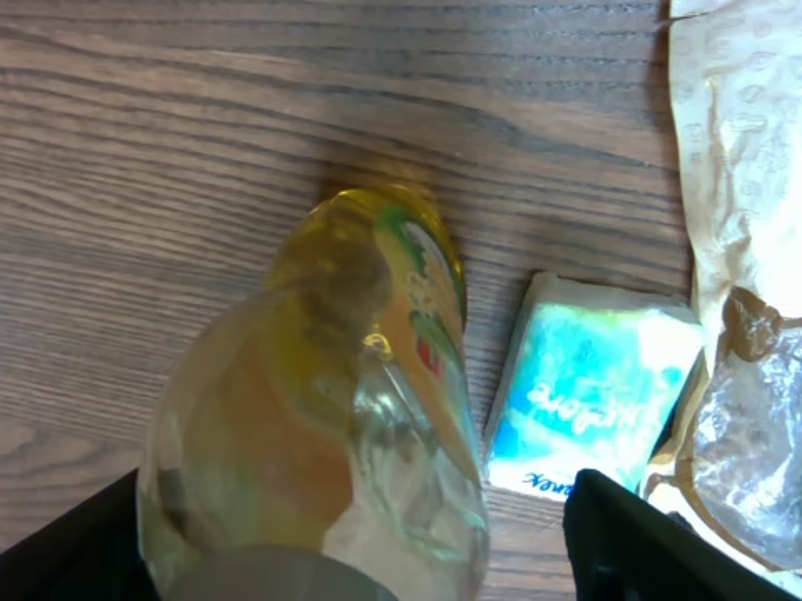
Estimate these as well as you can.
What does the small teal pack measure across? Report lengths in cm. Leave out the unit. 5.1
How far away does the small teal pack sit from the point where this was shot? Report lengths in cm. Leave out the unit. 16.0
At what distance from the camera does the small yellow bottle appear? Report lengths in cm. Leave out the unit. 7.0
